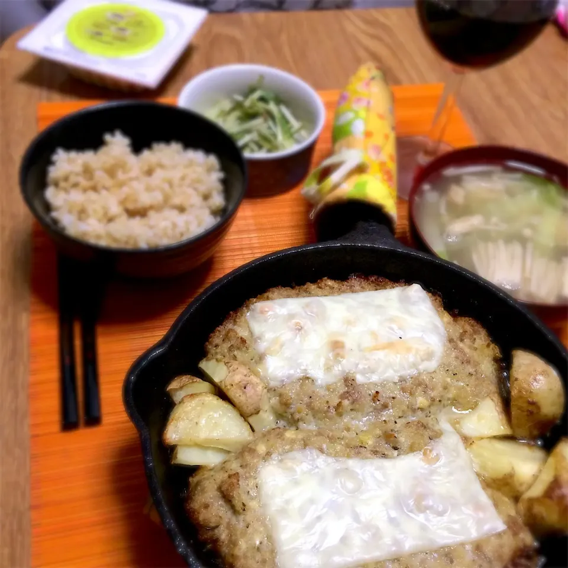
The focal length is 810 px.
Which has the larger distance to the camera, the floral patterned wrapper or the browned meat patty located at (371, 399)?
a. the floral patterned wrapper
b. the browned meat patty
a.
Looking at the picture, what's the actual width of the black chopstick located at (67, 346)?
7 mm.
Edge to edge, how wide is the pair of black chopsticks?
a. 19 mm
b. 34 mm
a.
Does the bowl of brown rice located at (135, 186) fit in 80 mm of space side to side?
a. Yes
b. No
b.
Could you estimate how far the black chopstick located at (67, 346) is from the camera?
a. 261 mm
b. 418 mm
b.
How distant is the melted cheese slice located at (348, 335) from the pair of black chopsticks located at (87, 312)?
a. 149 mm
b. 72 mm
a.
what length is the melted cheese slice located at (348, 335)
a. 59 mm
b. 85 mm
b.
